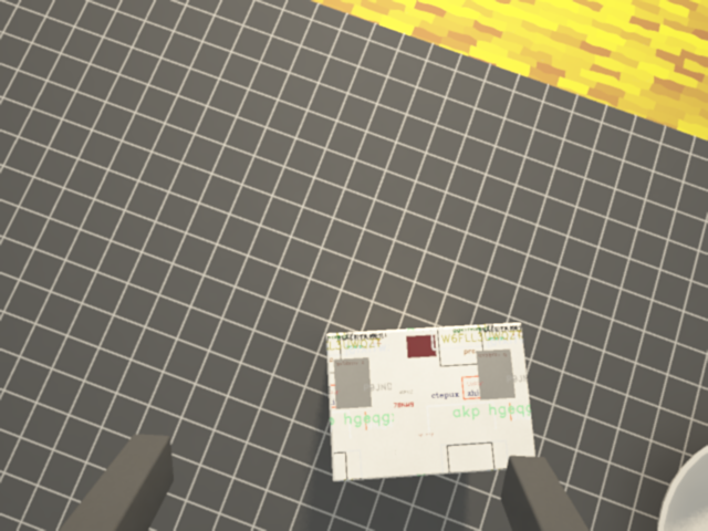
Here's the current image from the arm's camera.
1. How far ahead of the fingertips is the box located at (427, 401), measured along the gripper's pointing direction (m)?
0.083 meters
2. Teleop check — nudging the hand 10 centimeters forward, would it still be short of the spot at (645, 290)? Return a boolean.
True
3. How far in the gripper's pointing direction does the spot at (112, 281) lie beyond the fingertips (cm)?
19.2 centimeters
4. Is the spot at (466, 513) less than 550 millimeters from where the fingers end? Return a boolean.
True
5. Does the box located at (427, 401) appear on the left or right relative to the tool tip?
Right
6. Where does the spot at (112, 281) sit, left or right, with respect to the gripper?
Left
